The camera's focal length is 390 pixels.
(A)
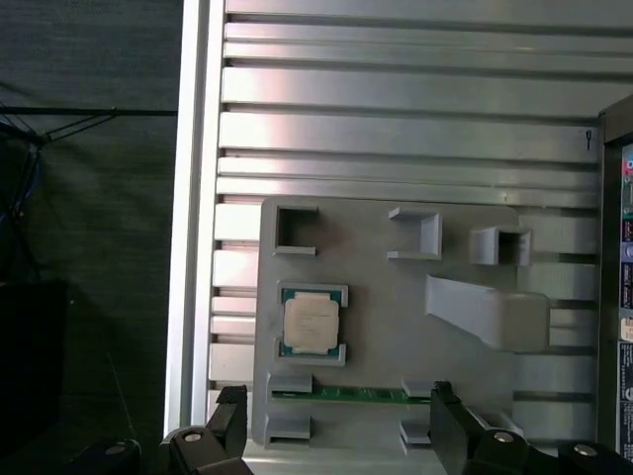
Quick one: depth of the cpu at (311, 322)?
The scene depth at the cpu at (311, 322) is 31.2 centimeters.

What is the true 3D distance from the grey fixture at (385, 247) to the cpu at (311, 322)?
The straight-line distance between the grey fixture at (385, 247) and the cpu at (311, 322) is 8.7 centimeters.

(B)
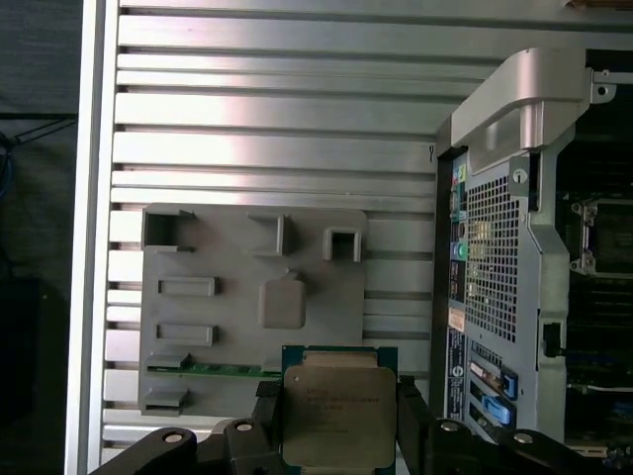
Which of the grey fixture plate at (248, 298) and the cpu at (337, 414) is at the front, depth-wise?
Measured from the camera, the closer of the grey fixture plate at (248, 298) and the cpu at (337, 414) is the cpu.

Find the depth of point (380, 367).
The picture puts point (380, 367) at a depth of 15.1 centimeters.

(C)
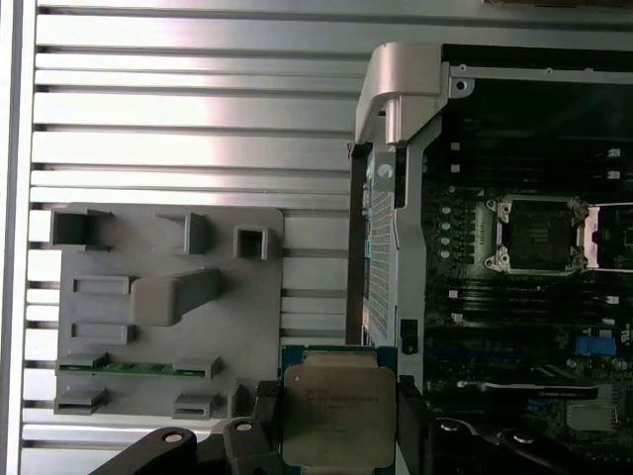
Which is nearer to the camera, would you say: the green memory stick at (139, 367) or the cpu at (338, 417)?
Between the green memory stick at (139, 367) and the cpu at (338, 417), the lens is nearest to the cpu.

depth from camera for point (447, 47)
Point (447, 47) has a depth from the camera of 22.2 centimeters.

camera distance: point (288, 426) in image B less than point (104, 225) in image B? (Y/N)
Y.

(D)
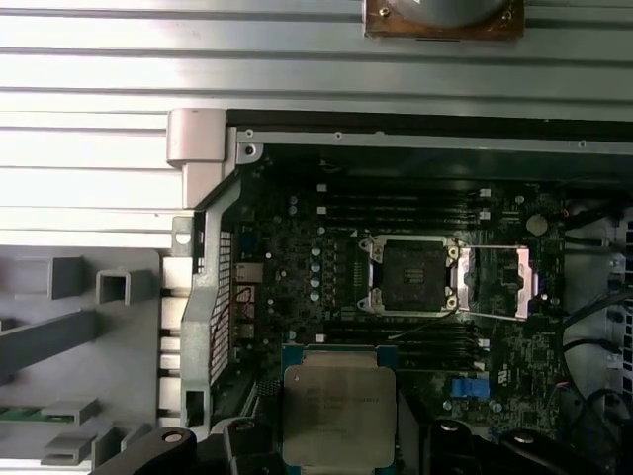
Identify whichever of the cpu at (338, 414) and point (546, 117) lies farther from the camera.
Depth comparison of the cpu at (338, 414) and point (546, 117): the farther is point (546, 117).

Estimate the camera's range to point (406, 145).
Point (406, 145) is at a depth of 21.9 centimeters.

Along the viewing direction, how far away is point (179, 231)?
From the lens, point (179, 231) is about 23.4 centimeters away.

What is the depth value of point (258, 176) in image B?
The picture puts point (258, 176) in image B at a depth of 39.4 centimeters.

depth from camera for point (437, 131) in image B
Point (437, 131) in image B has a depth from the camera of 37.9 centimeters.

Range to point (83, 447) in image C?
From the lens, point (83, 447) in image C is about 38.9 centimeters away.

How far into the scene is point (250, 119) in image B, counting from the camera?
In camera coordinates, point (250, 119) in image B has a depth of 39.5 centimeters.

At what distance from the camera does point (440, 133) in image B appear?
Along the camera's viewing axis, point (440, 133) in image B is 37.1 centimeters out.

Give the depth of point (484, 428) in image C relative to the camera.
The depth of point (484, 428) in image C is 36.9 centimeters.

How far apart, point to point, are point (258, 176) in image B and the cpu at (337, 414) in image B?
The vector from point (258, 176) in image B to the cpu at (337, 414) in image B has a length of 28.6 centimeters.

